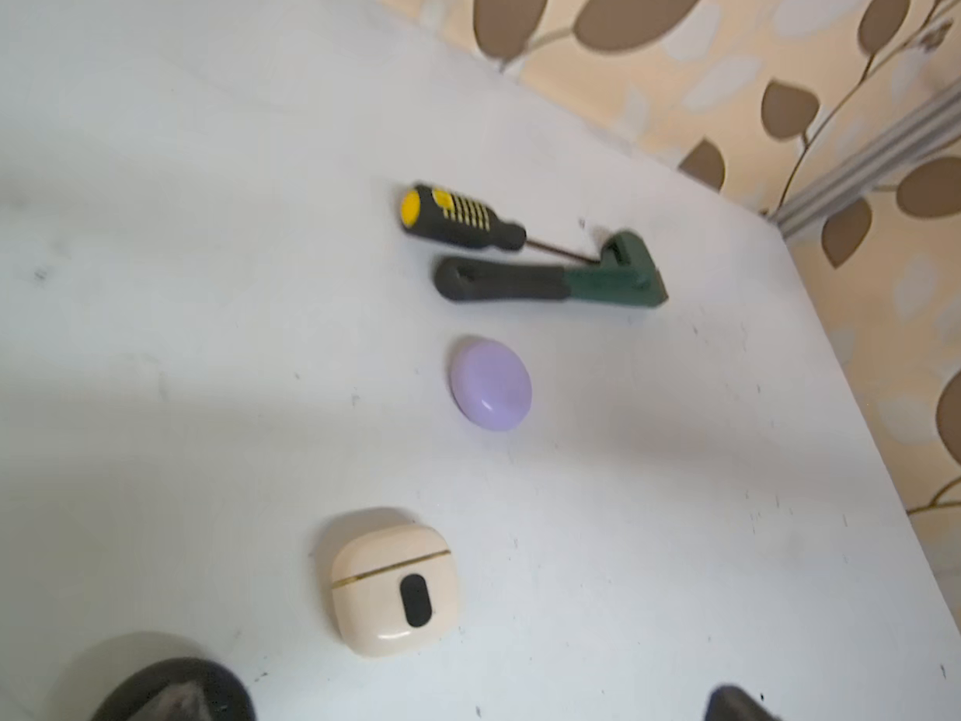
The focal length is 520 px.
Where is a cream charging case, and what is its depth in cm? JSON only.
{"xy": [397, 600], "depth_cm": 20.0}
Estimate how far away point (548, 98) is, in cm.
48.7
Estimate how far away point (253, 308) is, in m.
0.240
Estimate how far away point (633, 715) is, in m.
0.272
